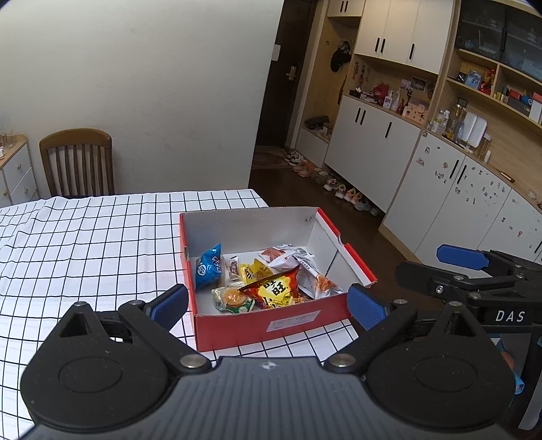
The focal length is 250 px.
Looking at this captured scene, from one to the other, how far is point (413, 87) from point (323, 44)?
1261 millimetres

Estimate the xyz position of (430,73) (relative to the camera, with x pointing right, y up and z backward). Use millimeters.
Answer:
(1267, 1195, -1417)

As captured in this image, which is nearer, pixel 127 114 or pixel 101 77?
pixel 101 77

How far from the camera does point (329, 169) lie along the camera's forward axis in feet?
8.988

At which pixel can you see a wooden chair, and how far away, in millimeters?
(76,162), 997 millimeters

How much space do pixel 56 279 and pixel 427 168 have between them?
82.92 inches

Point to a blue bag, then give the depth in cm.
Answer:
[208, 266], 41.8 cm

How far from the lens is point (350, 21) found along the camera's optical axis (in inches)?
80.69

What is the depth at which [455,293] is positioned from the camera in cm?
11.8

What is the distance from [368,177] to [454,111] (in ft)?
3.378

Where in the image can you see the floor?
(321, 202)

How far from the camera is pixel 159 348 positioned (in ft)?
0.209

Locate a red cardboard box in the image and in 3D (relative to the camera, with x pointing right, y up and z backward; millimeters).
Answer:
(271, 323), at (4, -134, -332)

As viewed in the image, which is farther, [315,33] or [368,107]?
[315,33]

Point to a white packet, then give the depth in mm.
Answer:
(305,267), 398 mm

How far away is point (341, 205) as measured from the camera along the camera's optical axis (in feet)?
7.903

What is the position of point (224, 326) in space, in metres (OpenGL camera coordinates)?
(-0.056, -0.127, -0.302)

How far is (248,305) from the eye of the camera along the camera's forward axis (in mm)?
401

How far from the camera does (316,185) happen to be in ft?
8.701

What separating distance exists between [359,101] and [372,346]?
2.528 meters

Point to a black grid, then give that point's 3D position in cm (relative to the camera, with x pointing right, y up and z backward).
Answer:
[84,244], at (-40.1, -4.0, -44.8)

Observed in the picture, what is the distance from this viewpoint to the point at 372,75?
2.216 m

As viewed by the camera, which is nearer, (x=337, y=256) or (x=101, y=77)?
(x=337, y=256)
